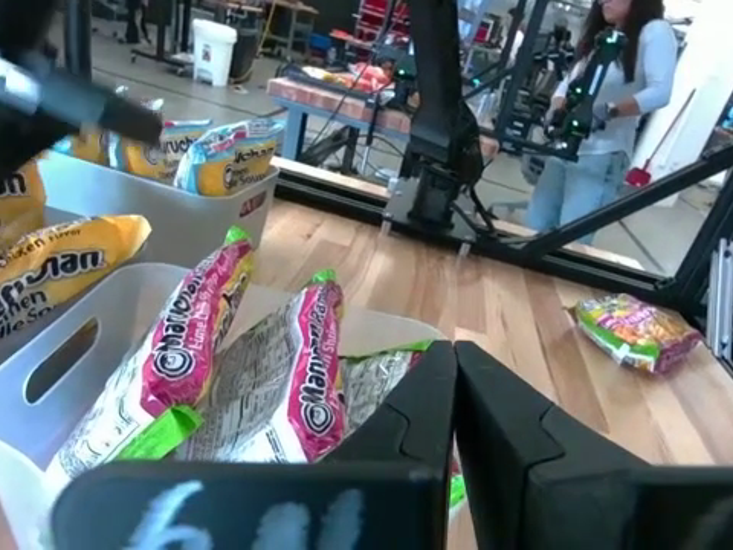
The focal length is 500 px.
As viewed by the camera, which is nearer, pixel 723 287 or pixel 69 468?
pixel 69 468

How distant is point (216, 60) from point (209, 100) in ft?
3.23

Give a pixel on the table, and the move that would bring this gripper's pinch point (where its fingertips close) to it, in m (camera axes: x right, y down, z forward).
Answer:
[516, 339], offset (0.128, 0.044, 0.367)

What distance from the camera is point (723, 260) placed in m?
0.58

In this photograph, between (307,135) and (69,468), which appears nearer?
(69,468)

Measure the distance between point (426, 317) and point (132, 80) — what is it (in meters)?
5.22

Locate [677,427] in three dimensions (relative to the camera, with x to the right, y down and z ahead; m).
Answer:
(0.268, 0.131, 0.400)

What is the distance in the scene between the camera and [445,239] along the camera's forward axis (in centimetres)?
64.3

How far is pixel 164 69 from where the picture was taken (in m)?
5.53

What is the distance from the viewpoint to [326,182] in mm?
723

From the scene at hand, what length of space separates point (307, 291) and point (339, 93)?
5.151ft

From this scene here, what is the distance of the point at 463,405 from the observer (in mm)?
86

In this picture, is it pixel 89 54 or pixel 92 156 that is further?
pixel 89 54

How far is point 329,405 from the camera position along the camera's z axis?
0.20m

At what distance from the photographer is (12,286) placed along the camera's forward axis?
0.770 feet

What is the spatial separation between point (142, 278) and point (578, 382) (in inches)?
14.12

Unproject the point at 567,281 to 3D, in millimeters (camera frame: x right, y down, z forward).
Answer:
(269, 9, 641)

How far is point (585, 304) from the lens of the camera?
20.20 inches
